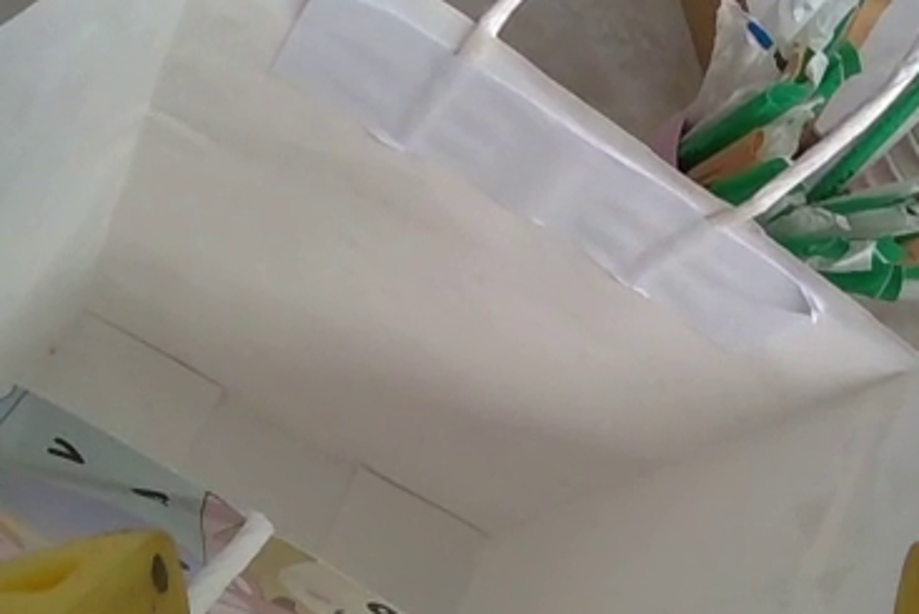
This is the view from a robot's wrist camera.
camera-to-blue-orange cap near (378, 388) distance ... no blue-orange cap visible
